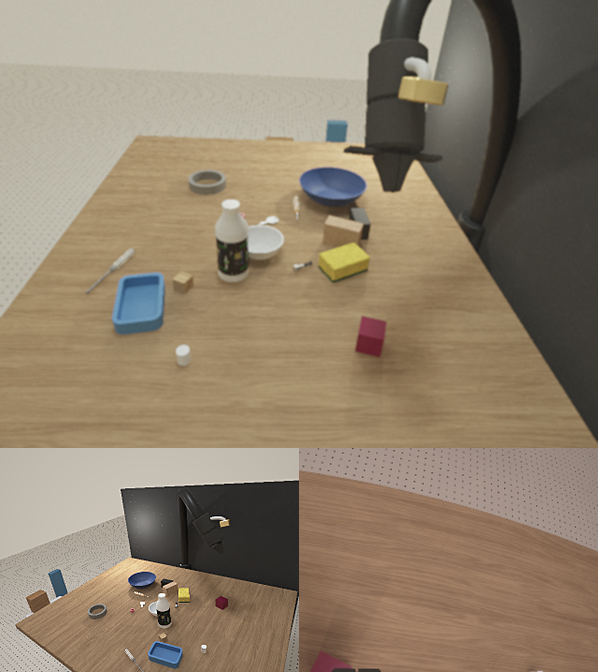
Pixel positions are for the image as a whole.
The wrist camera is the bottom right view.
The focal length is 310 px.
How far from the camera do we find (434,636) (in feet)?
1.339

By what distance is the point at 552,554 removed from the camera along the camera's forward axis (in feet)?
1.752

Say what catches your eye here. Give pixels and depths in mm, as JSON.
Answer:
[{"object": "block", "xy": [323, 668], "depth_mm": 308}]

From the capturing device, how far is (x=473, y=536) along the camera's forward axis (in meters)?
0.485

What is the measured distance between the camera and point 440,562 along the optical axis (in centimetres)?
44.9

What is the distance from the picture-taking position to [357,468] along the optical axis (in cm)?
135.3

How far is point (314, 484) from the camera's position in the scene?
422mm
